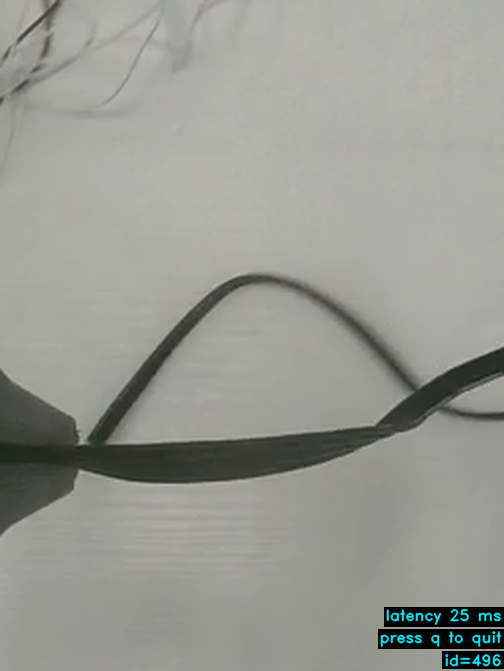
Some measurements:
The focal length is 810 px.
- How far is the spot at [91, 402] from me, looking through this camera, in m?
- about 0.314m
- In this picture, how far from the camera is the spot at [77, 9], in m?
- about 0.385m
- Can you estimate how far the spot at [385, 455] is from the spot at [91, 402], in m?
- about 0.116m
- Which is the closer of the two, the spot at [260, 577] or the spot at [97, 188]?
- the spot at [260, 577]
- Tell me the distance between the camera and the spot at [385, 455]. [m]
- about 0.309m
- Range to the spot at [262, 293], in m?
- about 0.333m
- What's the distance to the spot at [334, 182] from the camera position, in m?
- about 0.352m
